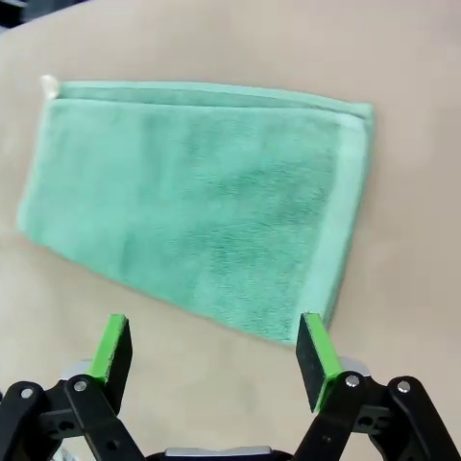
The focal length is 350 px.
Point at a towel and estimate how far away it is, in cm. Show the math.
Location: (201, 197)
Edges: (166, 299), (219, 84)
Apparent size = sqrt((219 - 166)^2 + (299 - 84)^2) = 221 px
Real size: about 18.6 cm
Distance from the camera = focal length * real size / apparent size = 350 * 18.6 / 221 = 29.5 cm
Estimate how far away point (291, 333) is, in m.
0.247
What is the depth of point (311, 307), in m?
0.239
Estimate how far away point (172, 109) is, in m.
0.281
